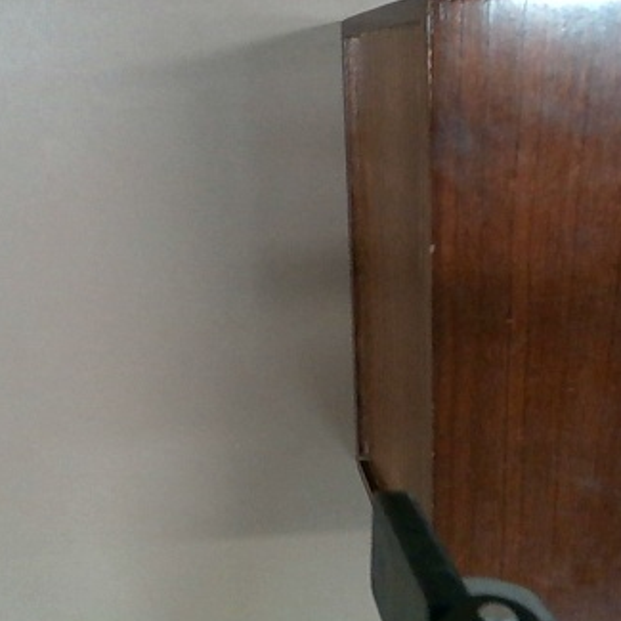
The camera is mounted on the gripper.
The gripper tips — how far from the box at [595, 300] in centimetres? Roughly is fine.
27
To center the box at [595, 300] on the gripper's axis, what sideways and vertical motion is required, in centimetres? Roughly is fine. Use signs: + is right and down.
20, -2
